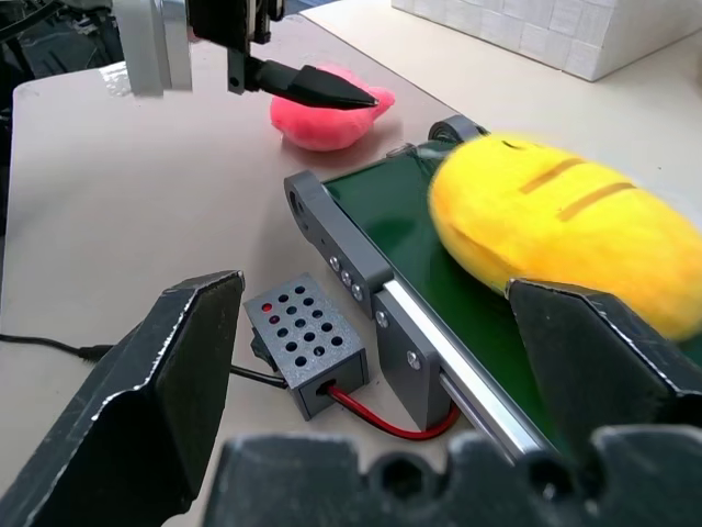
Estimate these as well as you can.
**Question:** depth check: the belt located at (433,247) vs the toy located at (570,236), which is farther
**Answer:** belt

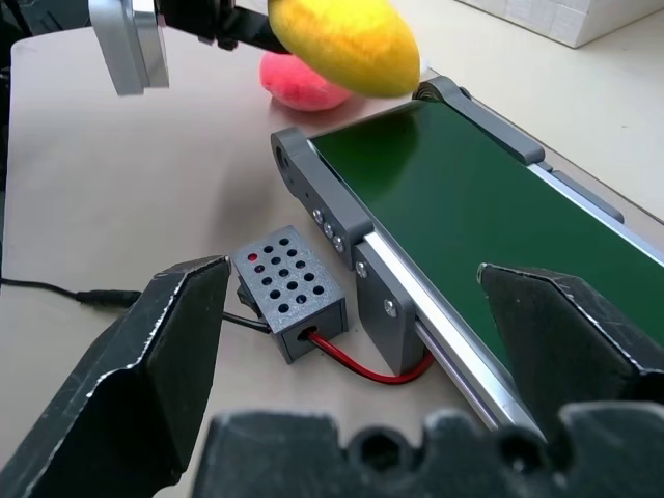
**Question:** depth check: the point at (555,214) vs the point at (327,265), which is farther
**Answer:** point at (327,265)

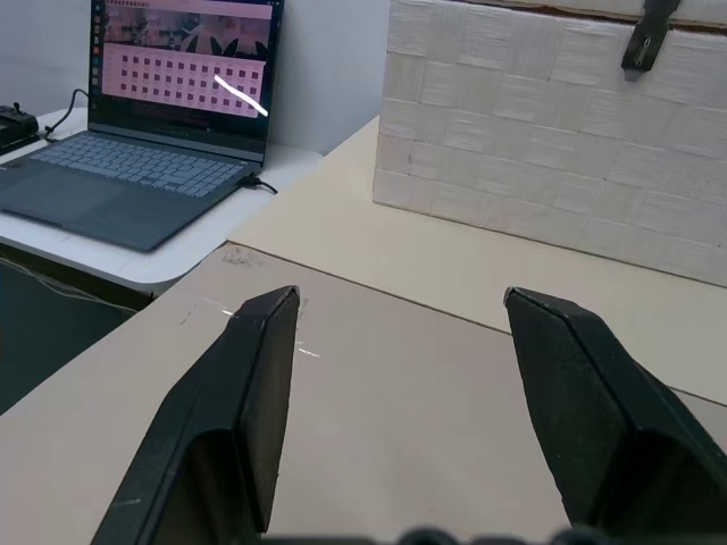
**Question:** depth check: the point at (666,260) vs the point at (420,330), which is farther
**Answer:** point at (666,260)

